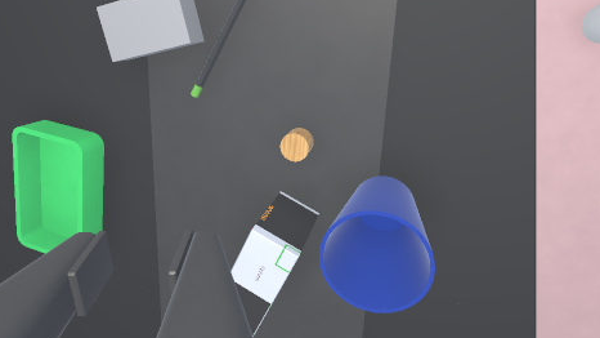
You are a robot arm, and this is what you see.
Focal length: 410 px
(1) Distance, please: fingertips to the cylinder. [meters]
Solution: 0.254
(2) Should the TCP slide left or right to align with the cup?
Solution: right
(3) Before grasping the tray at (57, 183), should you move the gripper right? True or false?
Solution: False
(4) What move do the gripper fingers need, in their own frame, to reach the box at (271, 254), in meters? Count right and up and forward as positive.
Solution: 0.024, -0.138, 0.175
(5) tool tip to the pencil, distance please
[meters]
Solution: 0.283
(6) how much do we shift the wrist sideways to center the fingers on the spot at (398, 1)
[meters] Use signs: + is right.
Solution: 0.129
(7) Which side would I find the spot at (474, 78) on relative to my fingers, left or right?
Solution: right
